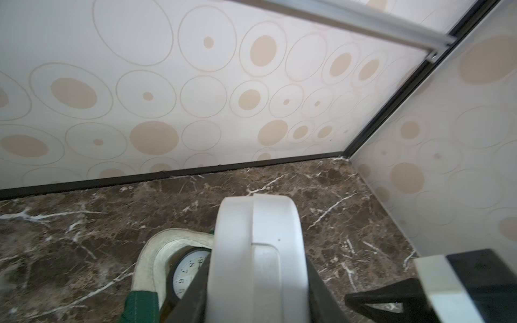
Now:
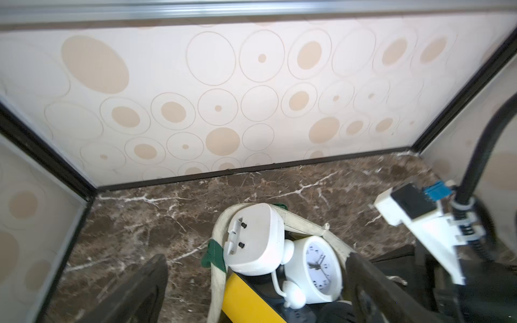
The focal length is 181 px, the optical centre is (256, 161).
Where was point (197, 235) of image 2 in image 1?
[114, 263]
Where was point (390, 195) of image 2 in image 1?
moved
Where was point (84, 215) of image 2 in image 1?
out of view
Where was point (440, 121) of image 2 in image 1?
[366, 132]
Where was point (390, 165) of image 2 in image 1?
[328, 169]
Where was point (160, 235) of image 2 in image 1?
[51, 269]
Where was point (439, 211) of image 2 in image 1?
moved
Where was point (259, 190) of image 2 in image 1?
[201, 197]
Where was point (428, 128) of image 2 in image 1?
[356, 137]
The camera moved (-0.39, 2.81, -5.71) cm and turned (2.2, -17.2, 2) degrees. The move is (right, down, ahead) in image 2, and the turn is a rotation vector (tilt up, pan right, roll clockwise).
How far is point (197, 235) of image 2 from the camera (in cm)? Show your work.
Same point in image 1: (114, 263)
Lens distortion: small, but non-square pixels can throw off triangulation
Estimated depth: about 47.3 cm
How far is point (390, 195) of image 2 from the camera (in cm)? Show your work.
Same point in image 1: it moved, so can't triangulate
Estimated depth: about 19.3 cm
